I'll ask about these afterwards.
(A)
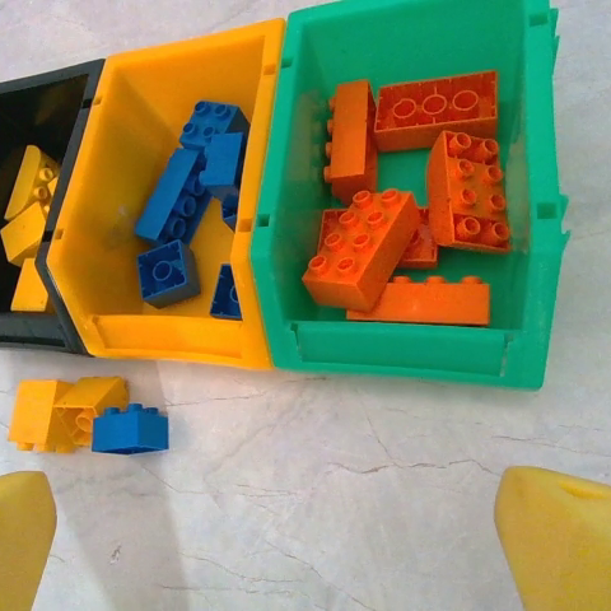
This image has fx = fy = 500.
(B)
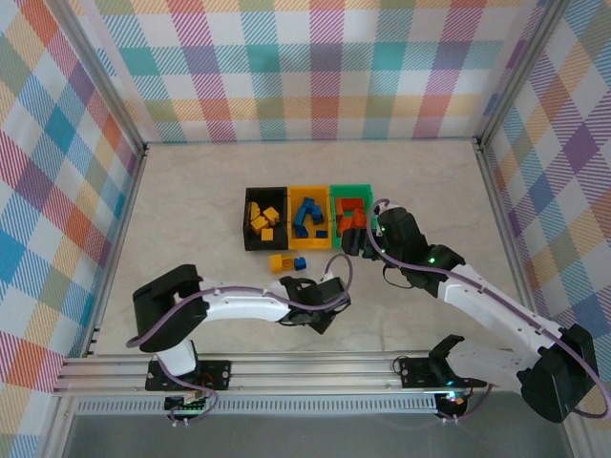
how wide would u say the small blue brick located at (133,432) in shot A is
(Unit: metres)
0.027
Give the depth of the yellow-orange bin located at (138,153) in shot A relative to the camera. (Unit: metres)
0.323
